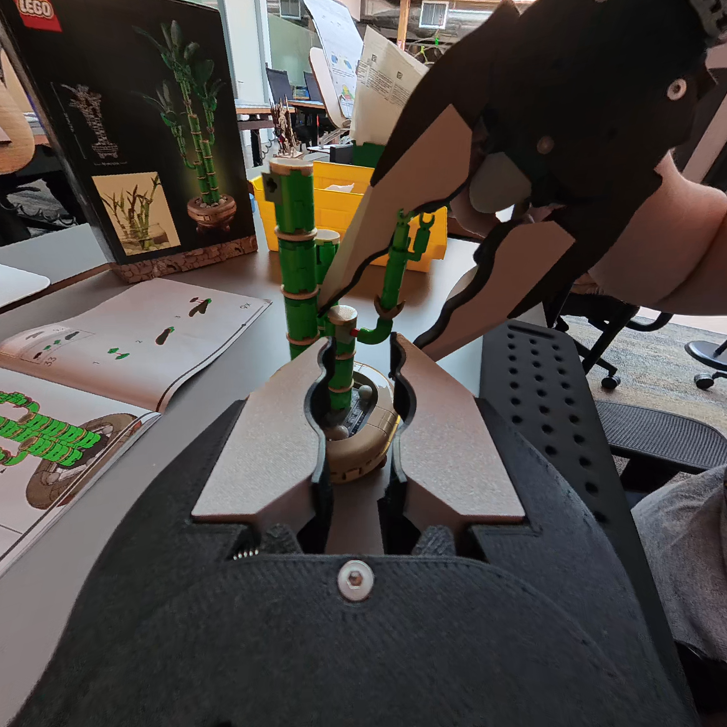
Query: which one is more distant point <689, 345> or point <503, 467>
Result: Probably point <689, 345>.
Query: How far back from the lens is the tall green stalk at pixel <296, 244>?
Result: Its depth is about 12.6 centimetres.
Query: How far off is the curved green branch at pixel <397, 260> from whoever took this picture?
Result: About 12.8 centimetres.
Query: What's the distance from my viewpoint to the yellow bin at pixel <343, 204>?
Result: The depth is 44.3 centimetres.
Query: I need to know if point <381, 253> is closer than 20 centimetres to the camera. (Y/N)
Result: Y
Query: I want to know how far the open instruction booklet at pixel <116, 356> is from the camera.
Result: I'd say 28.5 centimetres.
Query: Assess if point <637, 5> is at a larger distance from the camera than point <4, 161>. (Y/N)
Result: N
